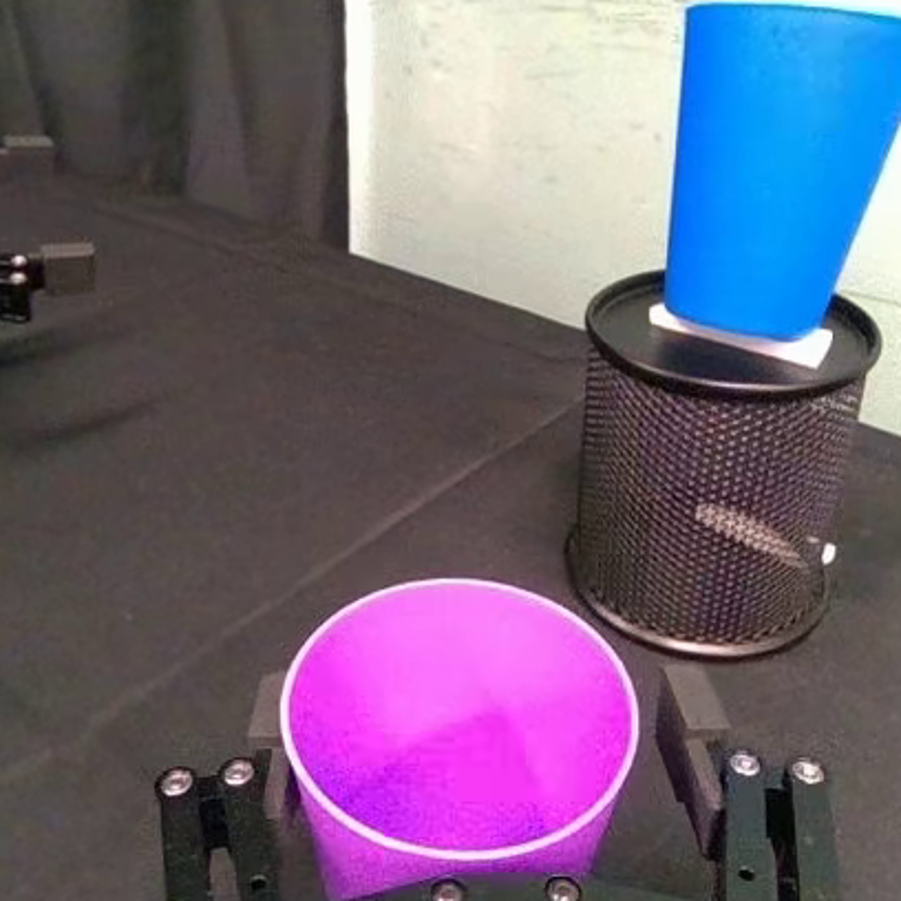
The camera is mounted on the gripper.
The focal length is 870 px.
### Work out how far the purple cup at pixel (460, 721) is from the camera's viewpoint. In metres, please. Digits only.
0.172

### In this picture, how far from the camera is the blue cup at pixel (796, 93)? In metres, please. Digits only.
0.209

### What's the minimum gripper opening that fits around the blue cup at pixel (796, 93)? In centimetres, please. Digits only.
5.0

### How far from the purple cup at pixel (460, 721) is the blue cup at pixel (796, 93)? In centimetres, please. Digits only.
16.5

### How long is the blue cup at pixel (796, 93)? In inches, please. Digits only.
3.3

